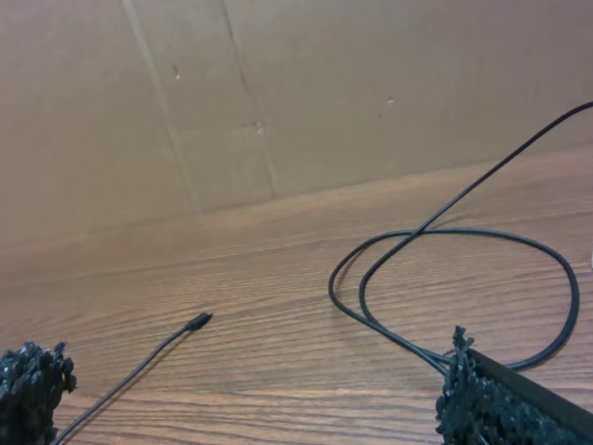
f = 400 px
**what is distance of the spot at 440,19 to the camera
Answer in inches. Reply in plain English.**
Relative to the camera, the spot at 440,19 sits at a depth of 20.5 in.

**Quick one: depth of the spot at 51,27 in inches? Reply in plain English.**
The distance between the lens and the spot at 51,27 is 22.7 in.

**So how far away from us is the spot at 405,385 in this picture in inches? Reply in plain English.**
The camera sees the spot at 405,385 at a depth of 11.7 in.

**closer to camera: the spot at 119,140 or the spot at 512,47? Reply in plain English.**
Comparing the spot at 119,140 and the spot at 512,47, the smaller distance from the camera belongs to the spot at 512,47.

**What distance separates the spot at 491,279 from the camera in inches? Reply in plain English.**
Seen from the camera, the spot at 491,279 lies at a depth of 14.8 in.

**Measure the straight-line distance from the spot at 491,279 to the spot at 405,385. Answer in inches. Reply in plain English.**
A straight line from the spot at 491,279 to the spot at 405,385 would be 5.5 in long.

